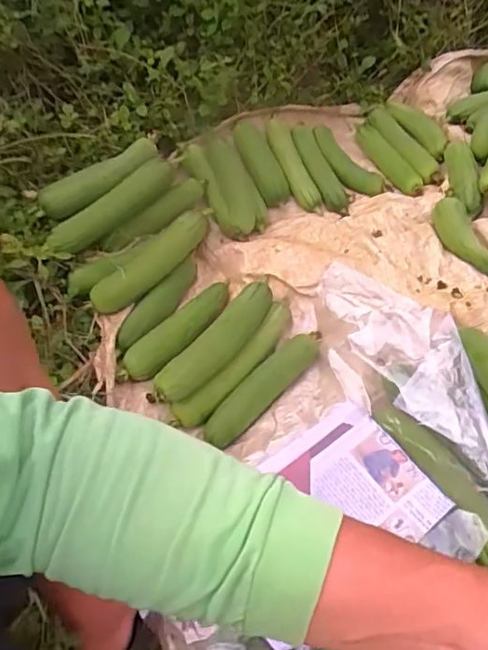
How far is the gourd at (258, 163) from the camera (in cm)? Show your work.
Opposite edges: (240, 121), (280, 203)
True span ≈ 18.3 cm
Span in pixels = √((280 − 240)² + (203 − 121)²) = 91 px
Focal length ≈ 550 px
Distance = focal length × true span ÷ span in pixels = 550 × 18.3 ÷ 91 = 110.6 cm
